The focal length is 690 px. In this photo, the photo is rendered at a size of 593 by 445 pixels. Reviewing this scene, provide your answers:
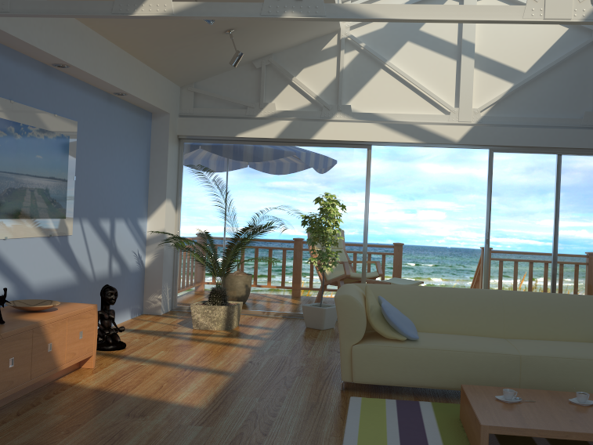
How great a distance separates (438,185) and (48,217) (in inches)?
394

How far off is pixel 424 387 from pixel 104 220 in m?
3.40

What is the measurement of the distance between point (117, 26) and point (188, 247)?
2.59 metres

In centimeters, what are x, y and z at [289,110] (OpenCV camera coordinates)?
(-8, -127, 782)

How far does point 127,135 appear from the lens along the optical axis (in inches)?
271

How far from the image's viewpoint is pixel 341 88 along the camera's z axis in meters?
7.69

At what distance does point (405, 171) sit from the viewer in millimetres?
14163

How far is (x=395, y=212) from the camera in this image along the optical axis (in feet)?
46.5

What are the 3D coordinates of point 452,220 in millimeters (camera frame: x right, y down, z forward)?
(3158, -40, 14047)

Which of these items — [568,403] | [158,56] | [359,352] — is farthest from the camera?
[158,56]

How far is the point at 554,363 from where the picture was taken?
443 centimetres

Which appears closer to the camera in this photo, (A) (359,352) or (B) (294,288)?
(A) (359,352)

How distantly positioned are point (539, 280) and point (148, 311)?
14.0 feet

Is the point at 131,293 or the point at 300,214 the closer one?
the point at 131,293

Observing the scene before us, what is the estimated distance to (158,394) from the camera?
438 cm

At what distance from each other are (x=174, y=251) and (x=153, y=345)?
2218 mm

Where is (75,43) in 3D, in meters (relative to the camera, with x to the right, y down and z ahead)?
(-1.65, -1.34, 5.20)

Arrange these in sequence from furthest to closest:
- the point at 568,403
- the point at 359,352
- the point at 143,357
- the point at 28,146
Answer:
1. the point at 143,357
2. the point at 28,146
3. the point at 359,352
4. the point at 568,403

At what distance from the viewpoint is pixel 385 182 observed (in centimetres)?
1418

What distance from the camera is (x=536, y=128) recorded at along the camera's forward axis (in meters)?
7.40

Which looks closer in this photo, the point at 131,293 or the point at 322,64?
the point at 131,293

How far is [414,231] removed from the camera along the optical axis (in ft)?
46.4

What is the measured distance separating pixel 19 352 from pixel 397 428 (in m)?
2.16
